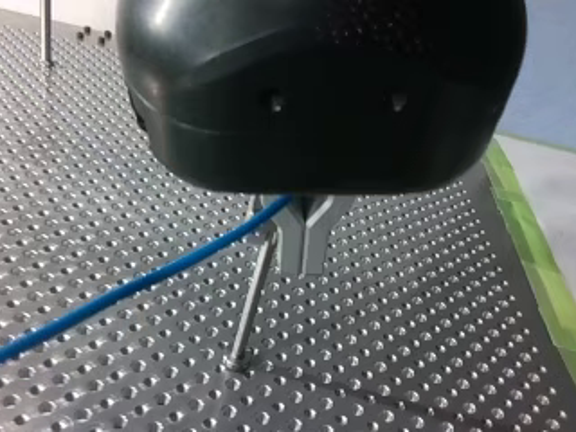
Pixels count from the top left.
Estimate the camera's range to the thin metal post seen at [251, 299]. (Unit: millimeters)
About 321 mm from the camera.

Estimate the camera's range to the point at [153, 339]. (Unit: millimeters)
About 352 mm from the camera.

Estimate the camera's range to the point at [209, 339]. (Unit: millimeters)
About 364 mm from the camera.

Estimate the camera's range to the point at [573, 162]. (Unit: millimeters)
About 812 mm from the camera.

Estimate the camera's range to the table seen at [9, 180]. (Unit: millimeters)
About 455 mm from the camera.

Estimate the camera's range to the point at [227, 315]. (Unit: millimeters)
About 386 mm from the camera.

